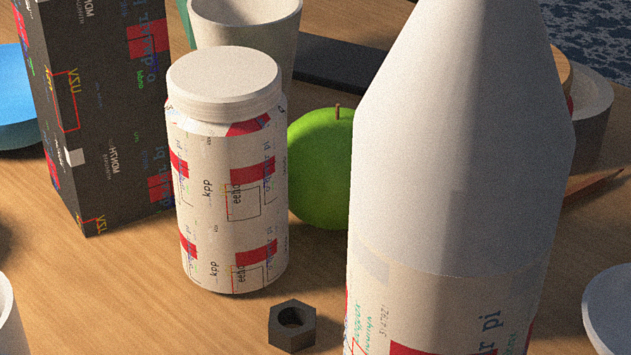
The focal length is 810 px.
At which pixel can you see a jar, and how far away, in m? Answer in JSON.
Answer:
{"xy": [229, 167], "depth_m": 0.417}

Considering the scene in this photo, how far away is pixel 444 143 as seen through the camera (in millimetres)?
250

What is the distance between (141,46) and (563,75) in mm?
235

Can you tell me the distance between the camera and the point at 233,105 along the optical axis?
0.399 meters

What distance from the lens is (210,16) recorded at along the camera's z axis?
625mm

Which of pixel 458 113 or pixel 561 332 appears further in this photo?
pixel 561 332

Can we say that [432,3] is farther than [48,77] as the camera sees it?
No

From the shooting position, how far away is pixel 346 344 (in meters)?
0.336

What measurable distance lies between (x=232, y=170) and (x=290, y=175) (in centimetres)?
7.7

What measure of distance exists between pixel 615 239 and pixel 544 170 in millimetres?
294

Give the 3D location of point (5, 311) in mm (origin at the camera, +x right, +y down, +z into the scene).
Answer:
(-133, 58, 350)

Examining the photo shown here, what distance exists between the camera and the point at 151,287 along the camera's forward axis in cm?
48.1

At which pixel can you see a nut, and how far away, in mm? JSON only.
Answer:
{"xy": [292, 336], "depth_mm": 433}

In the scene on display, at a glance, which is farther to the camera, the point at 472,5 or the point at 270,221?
the point at 270,221

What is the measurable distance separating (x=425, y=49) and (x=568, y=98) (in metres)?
0.164

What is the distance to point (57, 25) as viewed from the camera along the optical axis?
1.424ft

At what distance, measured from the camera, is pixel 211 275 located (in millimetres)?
463

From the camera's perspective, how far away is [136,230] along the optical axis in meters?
0.524

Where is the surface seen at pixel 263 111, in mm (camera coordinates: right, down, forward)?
(-26, -33, 411)
